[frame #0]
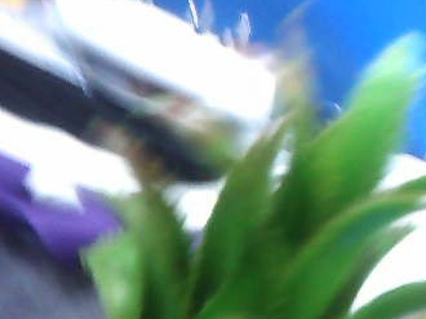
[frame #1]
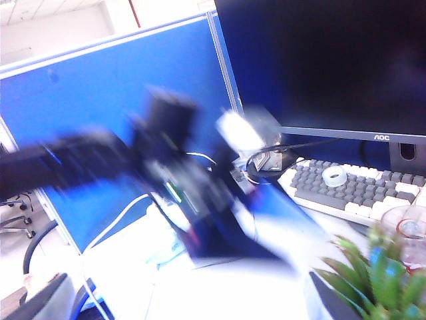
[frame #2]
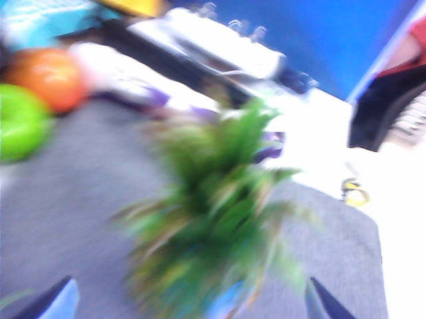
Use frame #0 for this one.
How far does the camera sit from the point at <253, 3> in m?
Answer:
The scene depth at the point at <253, 3> is 0.529 metres.
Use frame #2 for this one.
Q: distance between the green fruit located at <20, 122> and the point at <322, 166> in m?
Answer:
The 3D distance between the green fruit located at <20, 122> and the point at <322, 166> comes to 0.410 metres.
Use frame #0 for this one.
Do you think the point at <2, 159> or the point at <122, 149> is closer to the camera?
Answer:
Out of the point at <2, 159> and the point at <122, 149>, closest to the camera is the point at <2, 159>.
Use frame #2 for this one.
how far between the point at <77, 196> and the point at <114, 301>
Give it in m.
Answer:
The point at <77, 196> and the point at <114, 301> are 0.110 metres apart.
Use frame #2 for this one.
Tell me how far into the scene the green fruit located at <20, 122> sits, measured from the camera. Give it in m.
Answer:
The distance from the camera to the green fruit located at <20, 122> is 0.300 metres.
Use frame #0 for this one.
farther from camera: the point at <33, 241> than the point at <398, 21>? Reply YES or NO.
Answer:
NO.
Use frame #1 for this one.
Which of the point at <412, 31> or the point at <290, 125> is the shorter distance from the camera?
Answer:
Checking the point at <412, 31> against the point at <290, 125>, the one with less depth is the point at <412, 31>.
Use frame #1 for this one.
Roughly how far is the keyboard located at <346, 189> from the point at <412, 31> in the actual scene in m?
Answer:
The point at <412, 31> lies at a distance from the keyboard located at <346, 189> of about 0.321 metres.
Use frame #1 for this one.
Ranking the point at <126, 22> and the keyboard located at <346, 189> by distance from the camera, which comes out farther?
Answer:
Of the point at <126, 22> and the keyboard located at <346, 189>, the camera is farther from the point at <126, 22>.
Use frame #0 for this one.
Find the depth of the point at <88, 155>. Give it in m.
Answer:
The point at <88, 155> sits 0.350 metres from the camera.
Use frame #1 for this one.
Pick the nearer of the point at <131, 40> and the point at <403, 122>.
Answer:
When the point at <131, 40> and the point at <403, 122> are compared by distance to the camera, the closer is the point at <403, 122>.
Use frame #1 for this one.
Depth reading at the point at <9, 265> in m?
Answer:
The photo places the point at <9, 265> at a depth of 2.237 metres.
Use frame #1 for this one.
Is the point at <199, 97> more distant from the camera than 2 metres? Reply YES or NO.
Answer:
NO.
